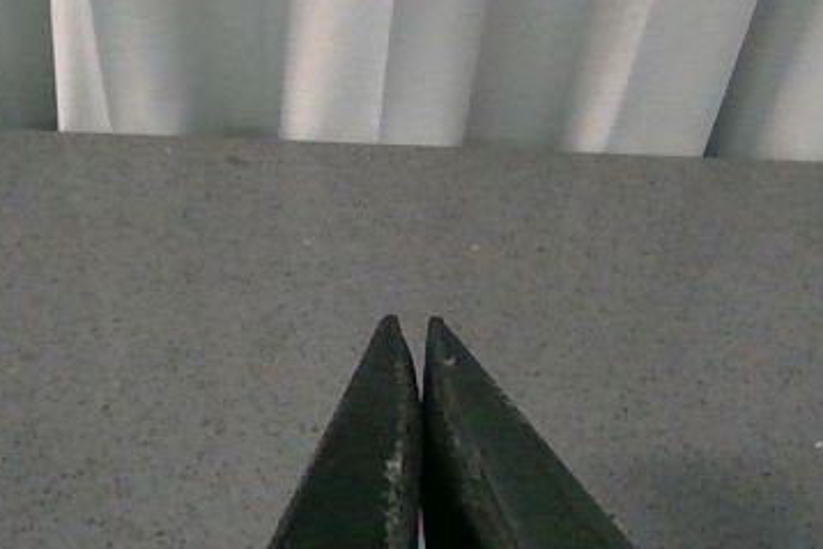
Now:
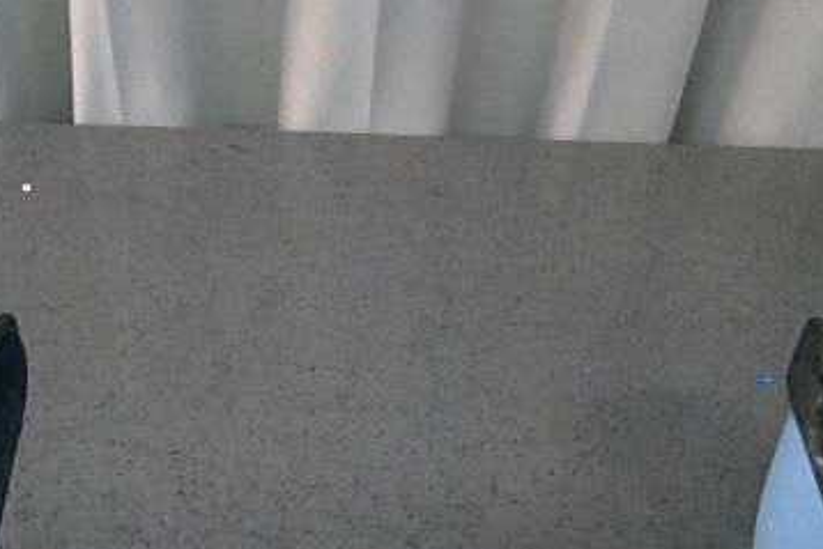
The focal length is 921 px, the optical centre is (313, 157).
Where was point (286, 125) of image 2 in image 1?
[288, 133]
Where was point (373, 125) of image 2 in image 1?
[384, 133]
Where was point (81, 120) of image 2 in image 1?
[66, 127]
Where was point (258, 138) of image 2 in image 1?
[258, 149]
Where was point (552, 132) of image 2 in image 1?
[579, 142]
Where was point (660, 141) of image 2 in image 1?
[696, 153]
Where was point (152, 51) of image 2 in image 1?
[142, 55]
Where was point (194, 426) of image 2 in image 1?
[182, 500]
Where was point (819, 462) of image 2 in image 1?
on the gripper
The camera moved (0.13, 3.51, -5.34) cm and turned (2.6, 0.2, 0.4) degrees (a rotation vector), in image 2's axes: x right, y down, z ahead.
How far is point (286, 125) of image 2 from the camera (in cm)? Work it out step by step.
In image 1: (288, 133)
Lens distortion: small
Without the rotation = (288, 133) rotated by (-2.6, -0.2, -0.4) degrees = (285, 175)
Shift in y = 175 - 125 = 50 px
Pixels from centre = 175 - 157 = 18 px
Depth = (focal length · move down - pixels from centre · move ahead) / shift = (921 · 3.51 - 18 · (-5.34)) / 50 = (3232.71 - (-96.12)) / 50 = 3328.83 / 50 = 66.6 cm
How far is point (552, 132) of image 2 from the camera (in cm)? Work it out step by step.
In image 1: (579, 142)
Lens distortion: small
Without the rotation = (579, 142) rotated by (-2.6, -0.2, -0.4) degrees = (576, 182)
Shift in y = 182 - 132 = 50 px
Pixels from centre = 182 - 157 = 25 px
Depth = (focal length · move down - pixels from centre · move ahead) / shift = (921 · 3.51 - 25 · (-5.34)) / 50 = (3232.71 - (-133.5)) / 50 = 3366.21 / 50 = 67.3 cm
